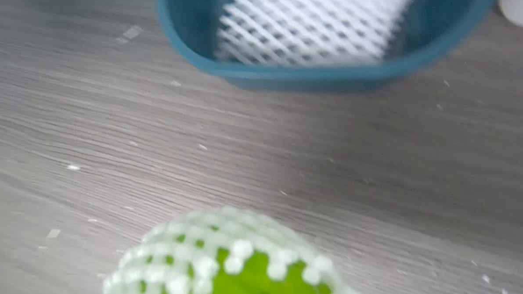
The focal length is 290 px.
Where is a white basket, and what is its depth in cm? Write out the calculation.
Position in the image: (309, 12)
Opposite edges: (230, 2), (393, 33)
Size in pixels = √((393 − 230)² + (33 − 2)²) = 166 px
Physical size ≈ 9.8 cm
Depth = focal length × physical size ÷ size in pixels = 290 × 9.8 ÷ 166 = 17.1 cm
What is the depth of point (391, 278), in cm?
18.2
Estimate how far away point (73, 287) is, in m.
0.255
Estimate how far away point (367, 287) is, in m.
0.186
